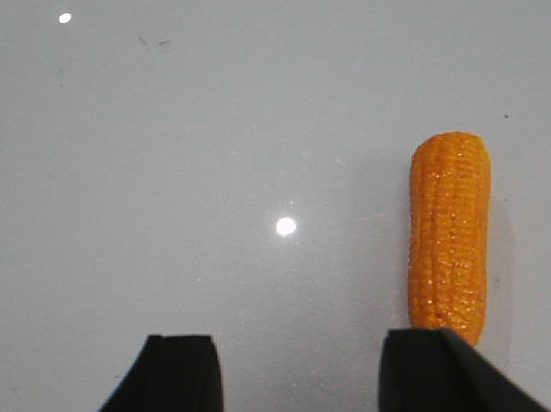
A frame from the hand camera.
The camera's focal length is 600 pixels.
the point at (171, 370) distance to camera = 10.1cm.
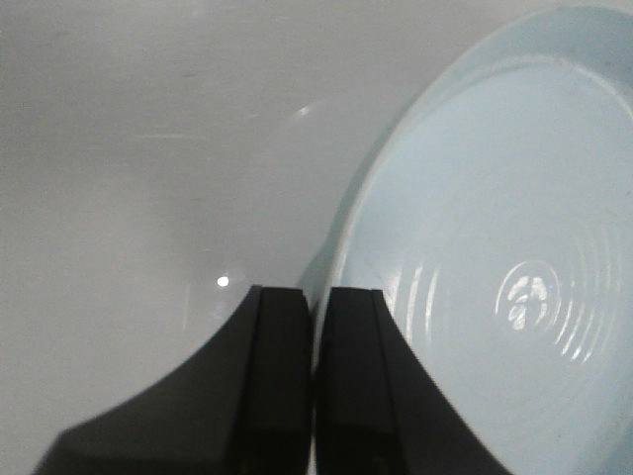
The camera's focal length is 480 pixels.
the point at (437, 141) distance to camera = 13.1cm.
